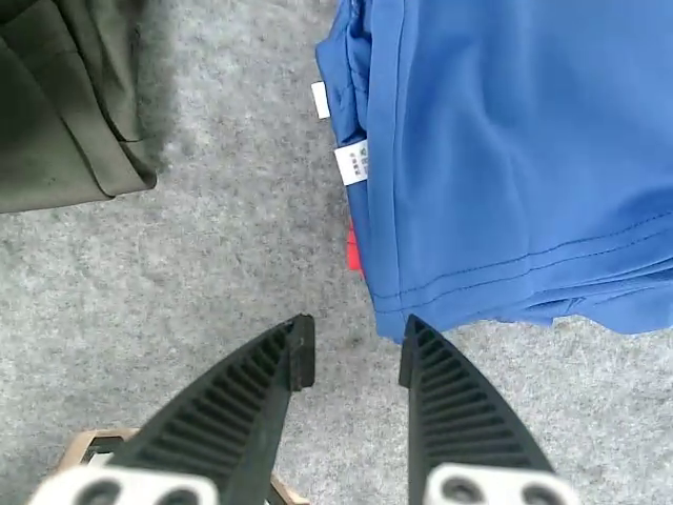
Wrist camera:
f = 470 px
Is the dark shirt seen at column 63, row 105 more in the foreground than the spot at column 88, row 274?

Yes

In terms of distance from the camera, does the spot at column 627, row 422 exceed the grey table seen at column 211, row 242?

Yes

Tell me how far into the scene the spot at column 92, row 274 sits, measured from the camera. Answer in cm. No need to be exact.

Roughly 22 centimeters

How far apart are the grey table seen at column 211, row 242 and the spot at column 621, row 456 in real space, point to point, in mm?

Roughly 257 millimeters

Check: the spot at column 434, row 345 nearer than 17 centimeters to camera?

Yes

